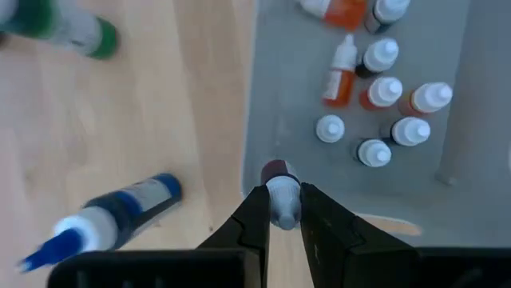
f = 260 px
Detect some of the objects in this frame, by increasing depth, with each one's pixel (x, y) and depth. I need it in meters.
- blue glue bottle: [107, 222]; 0.147 m
- green bottle: [62, 22]; 0.173 m
- gray plastic bin: [455, 185]; 0.186 m

